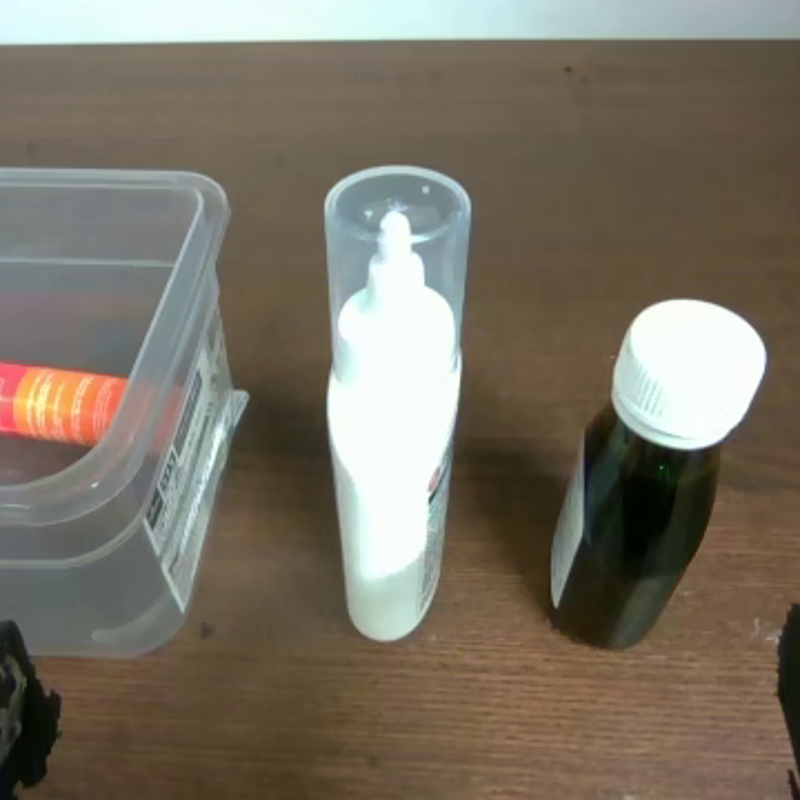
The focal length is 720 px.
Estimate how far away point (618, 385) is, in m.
0.167
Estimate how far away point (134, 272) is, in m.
0.257
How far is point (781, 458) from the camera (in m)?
0.276
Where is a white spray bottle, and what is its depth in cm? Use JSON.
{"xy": [394, 381], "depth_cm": 15.3}
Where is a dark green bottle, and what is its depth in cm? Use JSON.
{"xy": [690, 365], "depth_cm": 15.4}
